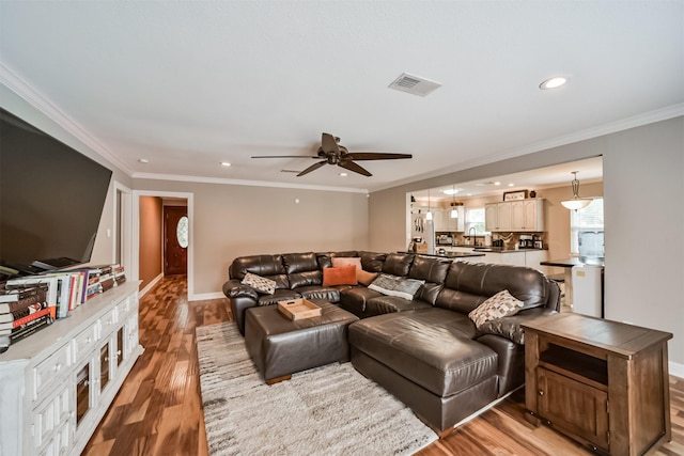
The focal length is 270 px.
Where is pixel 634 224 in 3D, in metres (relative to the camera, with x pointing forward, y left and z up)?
(2.81, -3.00, 0.03)

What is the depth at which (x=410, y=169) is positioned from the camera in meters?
4.98

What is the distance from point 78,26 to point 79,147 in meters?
2.11

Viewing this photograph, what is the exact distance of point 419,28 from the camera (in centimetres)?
149

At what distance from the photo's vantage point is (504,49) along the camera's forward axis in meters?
1.69

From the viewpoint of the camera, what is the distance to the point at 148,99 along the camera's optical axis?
230 centimetres

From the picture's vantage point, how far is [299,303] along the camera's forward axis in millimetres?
3154

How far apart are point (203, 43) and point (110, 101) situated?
136 centimetres

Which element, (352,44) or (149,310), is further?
(149,310)

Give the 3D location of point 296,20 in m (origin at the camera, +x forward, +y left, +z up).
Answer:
(1.44, 0.24, 1.09)

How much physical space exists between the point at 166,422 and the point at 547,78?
12.3ft

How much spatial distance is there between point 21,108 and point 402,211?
5.69 metres

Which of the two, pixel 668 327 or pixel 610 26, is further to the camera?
pixel 668 327

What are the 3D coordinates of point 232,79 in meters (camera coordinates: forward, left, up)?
(2.01, 0.80, 1.09)

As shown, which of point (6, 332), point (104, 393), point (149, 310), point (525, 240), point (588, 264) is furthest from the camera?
point (525, 240)

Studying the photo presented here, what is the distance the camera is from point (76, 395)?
1636mm

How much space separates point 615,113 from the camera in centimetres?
266

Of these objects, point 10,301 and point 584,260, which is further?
point 584,260

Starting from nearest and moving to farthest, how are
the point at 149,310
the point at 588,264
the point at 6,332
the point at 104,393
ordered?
the point at 6,332 → the point at 104,393 → the point at 588,264 → the point at 149,310

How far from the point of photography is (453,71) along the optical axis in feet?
6.28

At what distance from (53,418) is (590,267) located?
5.00 metres

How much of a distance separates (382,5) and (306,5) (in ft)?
1.22

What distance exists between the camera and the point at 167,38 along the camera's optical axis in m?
1.57
